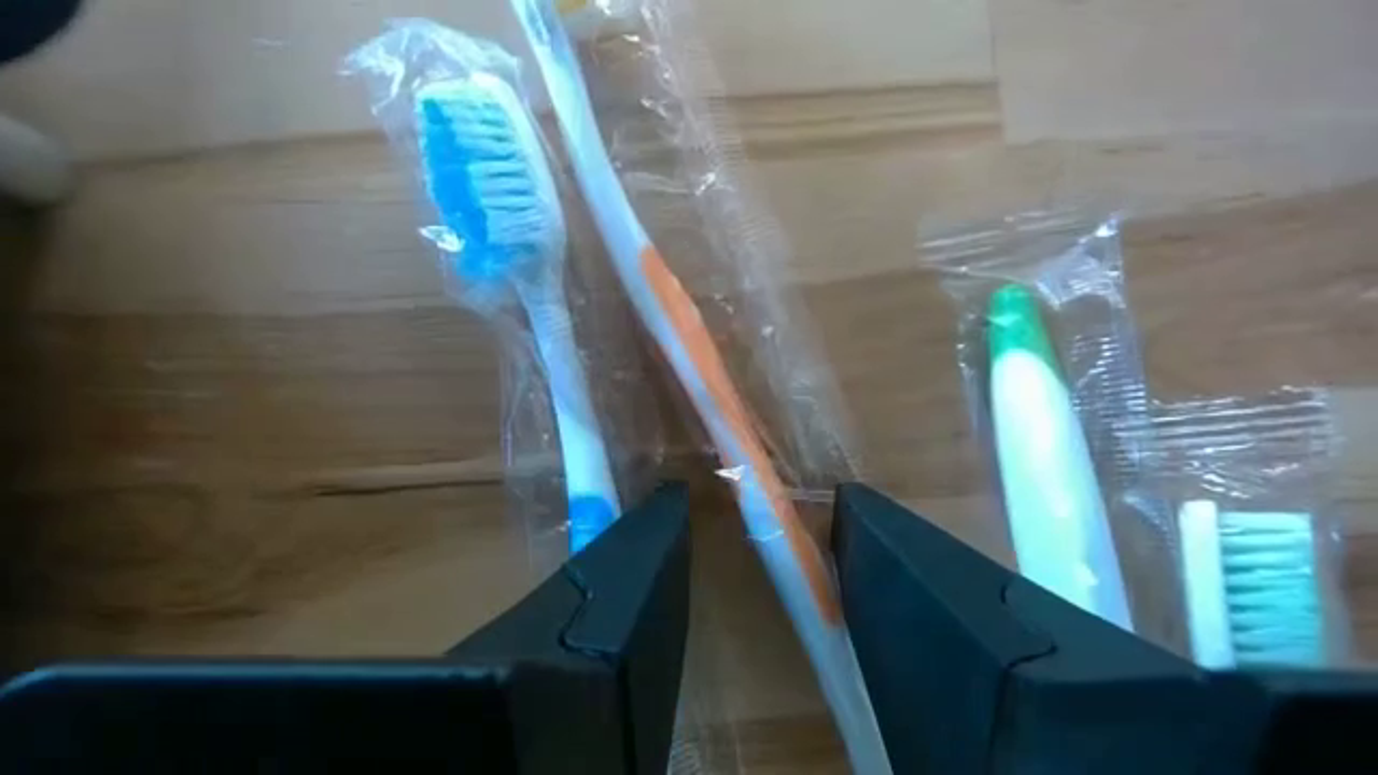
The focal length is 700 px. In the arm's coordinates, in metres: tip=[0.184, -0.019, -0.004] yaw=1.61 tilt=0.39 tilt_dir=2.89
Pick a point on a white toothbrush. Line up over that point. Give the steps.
White toothbrush: pixel (797, 567)
Where the gripper would land: (758, 515)
Error right in the picture: about 0.005 m
Error up in the picture: about -0.007 m
Picture right, in the arm's axes = (cos(yaw), sin(yaw)) = (cos(1.61), sin(1.61)) = (-0.039, 0.999)
Picture up, in the arm's axes = (-sin(yaw), cos(yaw)) = (-0.999, -0.039)
Move = error right * picture right + error up * picture up = 0.005 * (-0.039, 0.999) + (-0.007) * (-0.999, -0.039) = (0.007, 0.005) m
New position = tip + move = (0.184, -0.019) + (0.007, 0.005) = (0.191, -0.014) m
Length of the move = sqrt(0.007^2 + 0.005^2) = 0.009 m
Lined up before the move (within 0.02 m)? 0.009 < 0.02, so yes
